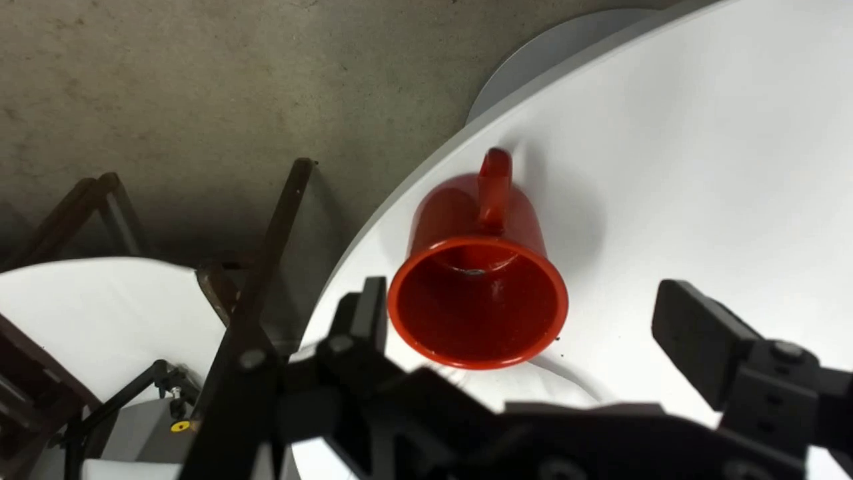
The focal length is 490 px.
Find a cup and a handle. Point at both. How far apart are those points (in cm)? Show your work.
Cup: pixel (478, 295), depth ≈ 31.7 cm
Handle: pixel (496, 171), depth ≈ 24.3 cm
Gap in the image plane ≈ 7.0 cm
Depth gap = 31.7 - 24.3 = 7.4 cm
Straight-line distance = √(gap in the image plane² + depth gap²) = √(7.0² + 7.4²) = 10.2 cm
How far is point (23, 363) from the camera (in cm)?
96.9
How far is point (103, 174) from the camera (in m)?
1.188
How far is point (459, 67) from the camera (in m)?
0.992
